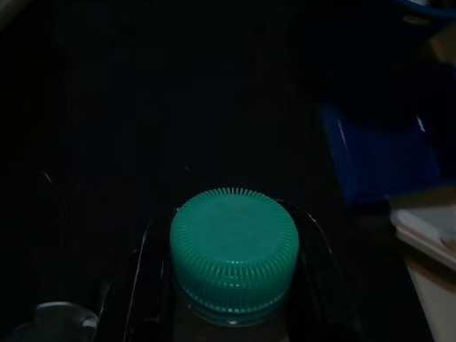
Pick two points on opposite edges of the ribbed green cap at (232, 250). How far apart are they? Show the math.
True size ≈ 2.4 cm
Edge pixels: (171, 242), (295, 260)
Size in pixels = √((295 − 171)² + (260 − 242)²) = 125 px
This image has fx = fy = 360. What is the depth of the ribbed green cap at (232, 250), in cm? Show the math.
Distance = focal length × true size / size in pixels = 360 × 2.4 / 125 = 6.9 cm
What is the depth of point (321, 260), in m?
0.072
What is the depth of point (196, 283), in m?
0.067
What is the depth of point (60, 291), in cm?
61.8
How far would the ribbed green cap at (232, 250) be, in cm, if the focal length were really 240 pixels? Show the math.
Distance = focal length × true size / size in pixels = 240 × 2.4 / 125 = 4.6 cm
